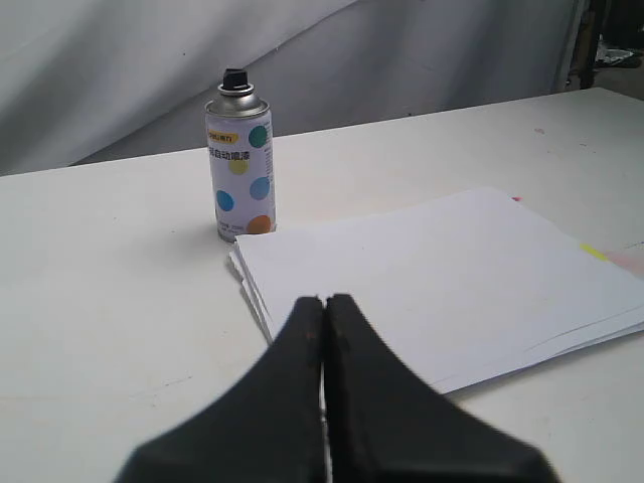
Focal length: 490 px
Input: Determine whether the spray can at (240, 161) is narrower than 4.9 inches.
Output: Yes.
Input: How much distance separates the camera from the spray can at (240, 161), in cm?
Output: About 44.5 centimeters from the camera.
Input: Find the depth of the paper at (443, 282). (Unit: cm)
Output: About 42.4 centimeters from the camera.
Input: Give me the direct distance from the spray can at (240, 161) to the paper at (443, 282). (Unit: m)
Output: Best guess: 0.207 meters.
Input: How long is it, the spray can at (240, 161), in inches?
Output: 6.1 inches, roughly.
